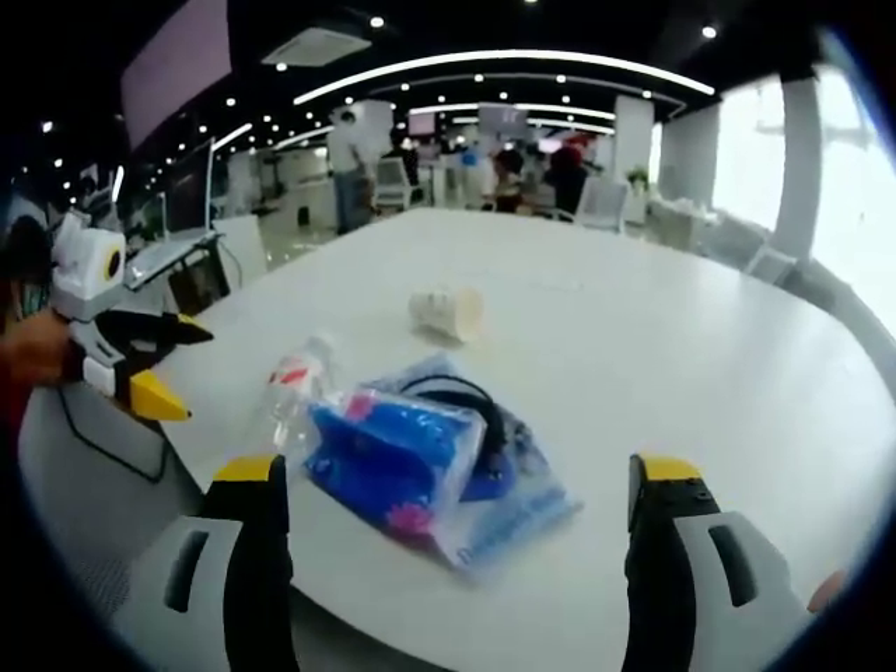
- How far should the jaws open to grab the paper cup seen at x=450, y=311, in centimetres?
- about 6 cm
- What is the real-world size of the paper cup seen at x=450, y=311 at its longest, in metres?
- about 0.10 m
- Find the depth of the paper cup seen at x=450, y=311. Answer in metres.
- about 0.36 m
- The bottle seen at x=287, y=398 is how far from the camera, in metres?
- about 0.24 m
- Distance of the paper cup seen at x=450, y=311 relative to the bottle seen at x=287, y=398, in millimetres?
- about 212 mm
